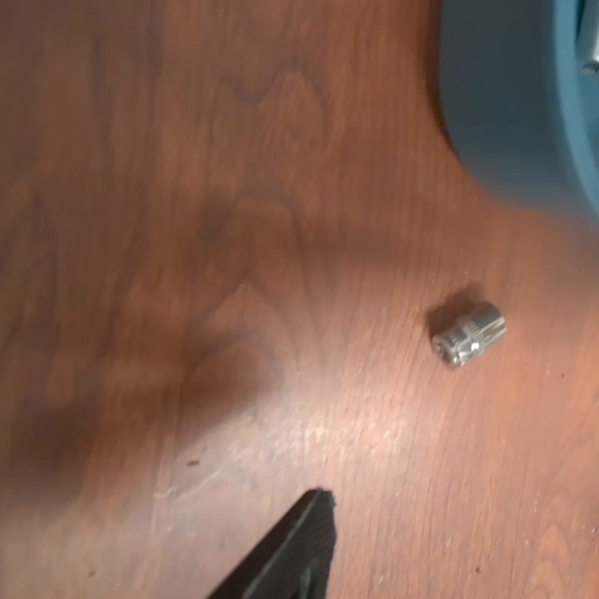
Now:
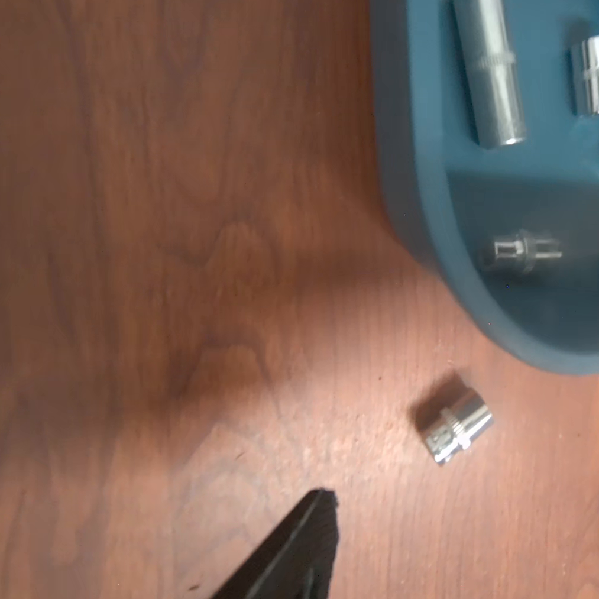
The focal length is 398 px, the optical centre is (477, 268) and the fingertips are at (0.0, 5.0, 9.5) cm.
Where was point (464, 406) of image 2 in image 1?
[479, 316]
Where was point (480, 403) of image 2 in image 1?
[496, 315]
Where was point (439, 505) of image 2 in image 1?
[439, 418]
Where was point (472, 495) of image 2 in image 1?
[469, 415]
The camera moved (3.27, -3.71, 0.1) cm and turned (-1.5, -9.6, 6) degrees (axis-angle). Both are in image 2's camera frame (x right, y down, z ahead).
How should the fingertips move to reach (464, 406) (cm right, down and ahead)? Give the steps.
Match in image 1: (479, 316)
Lens distortion: small
With the camera's turn undone = (479, 316) rotated by (1.5, 9.6, -6) degrees = (551, 302)
Disparity in y = 302 - 406 = -104 px
Pixels from centre = 302 - 268 = 34 px
Depth = (focal length * move down - pixels from centre * move ahead) / disparity = (398 * (-3.71) - 34 * 0.1) / (-104) = (-1476.58 - 3.4) / (-104) = -1479.98 / (-104) = 14.2 cm
Right of the camera: about -0.5 cm
Down from the camera: about 4.6 cm
Offset = (right, down, depth) - fingertips = (-0.5, 4.6, 14.2) - (0.0, 5.0, 9.5) = (-0.5, -0.4, 4.7) cm
If I closed now, would that point be between the fingertips? no
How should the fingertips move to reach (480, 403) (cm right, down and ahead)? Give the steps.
Match in image 1: (496, 315)
Lens distortion: small
With the camera's turn undone = (496, 315) rotated by (1.5, 9.6, -6) degrees = (568, 300)
Disparity in y = 300 - 403 = -103 px
Pixels from centre = 300 - 268 = 32 px
Depth = (focal length * move down - pixels from centre * move ahead) / disparity = (398 * (-3.71) - 32 * 0.1) / (-103) = (-1476.58 - 3.2) / (-103) = -1479.78 / (-103) = 14.4 cm
Right of the camera: about 0.1 cm
Down from the camera: about 4.6 cm
Offset = (right, down, depth) - fingertips = (0.1, 4.6, 14.4) - (0.0, 5.0, 9.5) = (0.1, -0.4, 4.9) cm
If I closed now, would that point be between the fingertips? no
